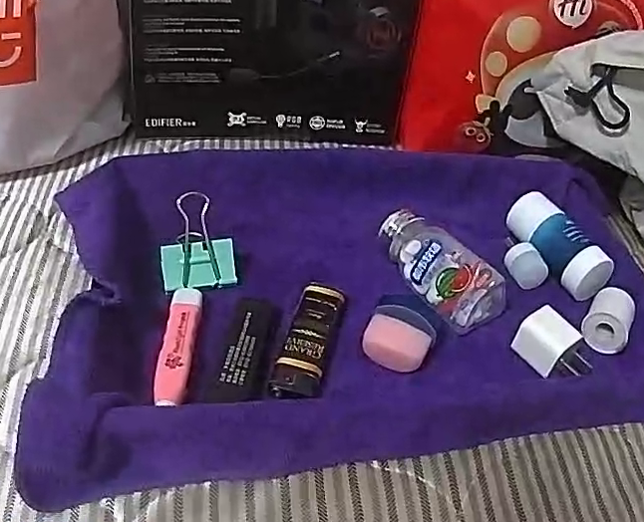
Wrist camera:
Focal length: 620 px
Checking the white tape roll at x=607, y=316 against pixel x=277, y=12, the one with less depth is the white tape roll at x=607, y=316.
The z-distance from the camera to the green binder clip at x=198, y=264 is 34 centimeters.
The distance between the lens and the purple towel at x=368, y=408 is 26 centimeters.
